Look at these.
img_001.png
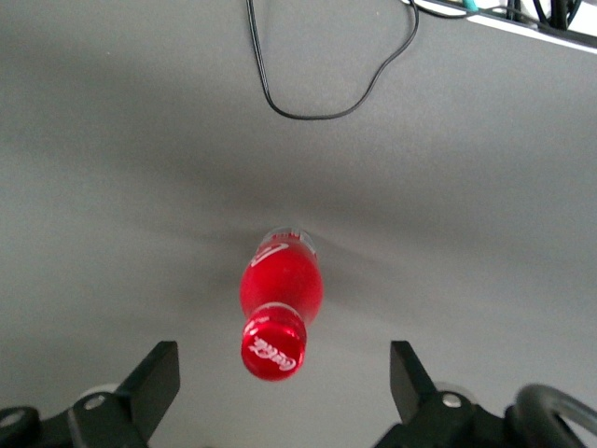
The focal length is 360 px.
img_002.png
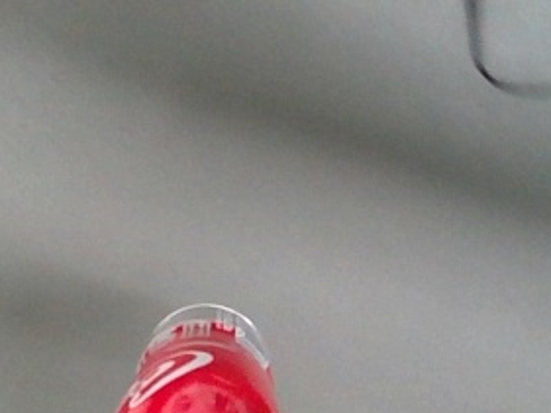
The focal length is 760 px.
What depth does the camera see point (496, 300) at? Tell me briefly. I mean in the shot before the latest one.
It's about 33.9 centimetres away.
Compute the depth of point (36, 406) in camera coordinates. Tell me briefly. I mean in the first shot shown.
That's 33.9 centimetres.
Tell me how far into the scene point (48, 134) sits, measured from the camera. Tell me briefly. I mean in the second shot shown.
It's roughly 56.1 centimetres from the lens.
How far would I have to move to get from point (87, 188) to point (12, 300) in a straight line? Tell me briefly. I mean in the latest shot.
My estimate is 10.4 centimetres.
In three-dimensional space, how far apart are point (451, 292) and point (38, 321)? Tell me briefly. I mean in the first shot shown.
approx 38.4 centimetres
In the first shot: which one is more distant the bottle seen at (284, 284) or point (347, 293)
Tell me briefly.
It's point (347, 293).
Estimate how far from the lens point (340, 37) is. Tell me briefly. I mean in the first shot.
Roughly 30.3 centimetres from the viewpoint.
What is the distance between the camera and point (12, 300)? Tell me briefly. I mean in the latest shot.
56.5 centimetres.
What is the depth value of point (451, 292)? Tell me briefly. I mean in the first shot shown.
Point (451, 292) sits about 33.7 centimetres away.
